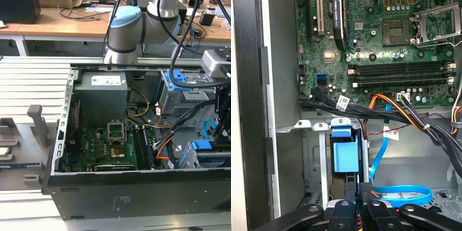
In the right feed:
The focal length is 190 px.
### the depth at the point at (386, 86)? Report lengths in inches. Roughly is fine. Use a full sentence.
Along the camera's viewing axis, the point at (386, 86) is 12 in out.

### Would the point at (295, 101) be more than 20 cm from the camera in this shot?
Yes.

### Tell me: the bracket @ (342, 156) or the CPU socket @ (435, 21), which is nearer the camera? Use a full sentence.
Comparing the bracket @ (342, 156) with the CPU socket @ (435, 21), the nearer to the camera is the bracket.

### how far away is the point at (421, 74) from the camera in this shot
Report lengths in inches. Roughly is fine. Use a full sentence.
The z-distance from the camera to the point at (421, 74) is 12 in.

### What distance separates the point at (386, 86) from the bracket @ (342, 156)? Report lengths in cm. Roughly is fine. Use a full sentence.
The direct distance between the point at (386, 86) and the bracket @ (342, 156) works out to 17 cm.

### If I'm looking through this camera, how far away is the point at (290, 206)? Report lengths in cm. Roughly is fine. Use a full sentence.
The point at (290, 206) appears at a camera distance of 24 cm.

